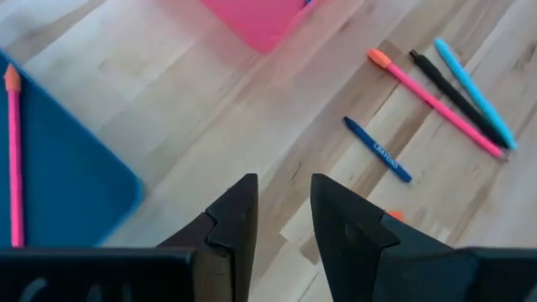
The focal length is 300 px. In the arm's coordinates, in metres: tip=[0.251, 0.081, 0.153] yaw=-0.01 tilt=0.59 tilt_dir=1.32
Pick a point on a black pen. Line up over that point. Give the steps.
Black pen: pixel (424, 64)
Where the gripper would land: (244, 198)
Error right in the image ~ 0.191 m
Error up in the image ~ 0.142 m
Image right, in the arm's axes = (cos(yaw), sin(yaw)) = (cos(-0.01), sin(-0.01)) = (1.000, -0.010)
Image up, in the arm's axes = (-sin(yaw), cos(yaw)) = (0.010, 1.000)
Move = error right * image right + error up * image up = 0.191 * (1.000, -0.010) + 0.142 * (0.010, 1.000) = (0.192, 0.140) m
Target = tip + move = (0.251, 0.081) + (0.192, 0.140) = (0.443, 0.221) m
Length of the move = sqrt(0.192**2 + 0.140**2) = 0.238 m
Lined up before the move (within 0.02 m)? 0.238 >= 0.02, so no
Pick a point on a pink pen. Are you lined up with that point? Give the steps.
Pink pen: pixel (376, 55)
Where the gripper would land: (244, 198)
Error right in the image ~ 0.135 m
Error up in the image ~ 0.146 m
Image right, in the arm's axes = (cos(yaw), sin(yaw)) = (cos(-0.01), sin(-0.01)) = (1.000, -0.010)
Image up, in the arm's axes = (-sin(yaw), cos(yaw)) = (0.010, 1.000)
Move = error right * image right + error up * image up = 0.135 * (1.000, -0.010) + 0.146 * (0.010, 1.000) = (0.136, 0.145) m
Target = tip + move = (0.251, 0.081) + (0.136, 0.145) = (0.387, 0.226) m
Length of the move = sqrt(0.136**2 + 0.145**2) = 0.199 m
Lined up (within 0.02 m)? 0.199 >= 0.02, so no
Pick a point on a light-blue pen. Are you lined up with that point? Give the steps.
Light-blue pen: pixel (488, 111)
Where the gripper would land: (244, 198)
Error right in the image ~ 0.264 m
Error up in the image ~ 0.093 m
Image right, in the arm's axes = (cos(yaw), sin(yaw)) = (cos(-0.01), sin(-0.01)) = (1.000, -0.010)
Image up, in the arm's axes = (-sin(yaw), cos(yaw)) = (0.010, 1.000)
Move = error right * image right + error up * image up = 0.264 * (1.000, -0.010) + 0.093 * (0.010, 1.000) = (0.265, 0.090) m
Target = tip + move = (0.251, 0.081) + (0.265, 0.090) = (0.516, 0.171) m
Length of the move = sqrt(0.265**2 + 0.090**2) = 0.280 m
Lined up (within 0.02 m)? 0.280 >= 0.02, so no
